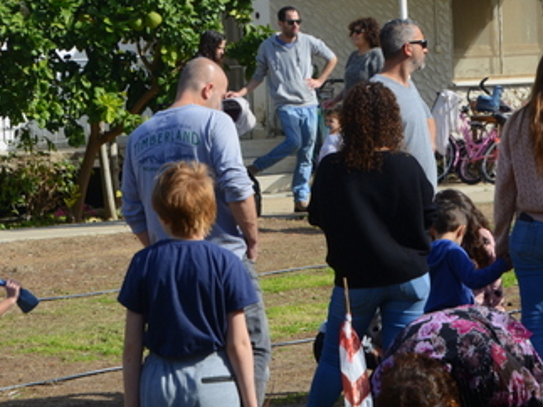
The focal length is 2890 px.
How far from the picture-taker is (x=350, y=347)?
929 cm

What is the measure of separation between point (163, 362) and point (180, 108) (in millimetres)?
2847

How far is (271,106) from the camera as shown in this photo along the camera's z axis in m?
37.5

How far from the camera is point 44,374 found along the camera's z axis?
1752 centimetres

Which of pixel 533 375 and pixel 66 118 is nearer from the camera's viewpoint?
pixel 533 375

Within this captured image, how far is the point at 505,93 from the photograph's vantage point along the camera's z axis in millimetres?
39994

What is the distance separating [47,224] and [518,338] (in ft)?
70.7

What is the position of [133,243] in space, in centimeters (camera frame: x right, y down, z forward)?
(-125, 36, 2628)

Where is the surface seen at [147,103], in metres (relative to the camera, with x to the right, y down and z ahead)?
(-1.29, -1.04, 29.99)

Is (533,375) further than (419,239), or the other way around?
(419,239)

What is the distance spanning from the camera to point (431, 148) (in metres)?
13.7

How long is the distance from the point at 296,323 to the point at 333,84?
1567 centimetres

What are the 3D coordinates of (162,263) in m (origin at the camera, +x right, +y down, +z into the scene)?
(-0.36, 0.19, 9.41)

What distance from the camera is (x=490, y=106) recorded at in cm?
3398

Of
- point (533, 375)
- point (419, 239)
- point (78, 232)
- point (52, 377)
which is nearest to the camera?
point (533, 375)

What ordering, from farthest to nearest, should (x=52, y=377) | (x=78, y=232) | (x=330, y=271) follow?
(x=78, y=232) → (x=330, y=271) → (x=52, y=377)

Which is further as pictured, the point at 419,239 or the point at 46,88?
the point at 46,88

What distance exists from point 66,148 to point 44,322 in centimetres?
1573

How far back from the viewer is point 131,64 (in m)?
29.8

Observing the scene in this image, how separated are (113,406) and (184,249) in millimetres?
6503

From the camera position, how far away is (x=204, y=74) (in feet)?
40.1

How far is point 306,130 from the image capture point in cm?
2874

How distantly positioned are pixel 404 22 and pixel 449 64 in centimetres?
2569
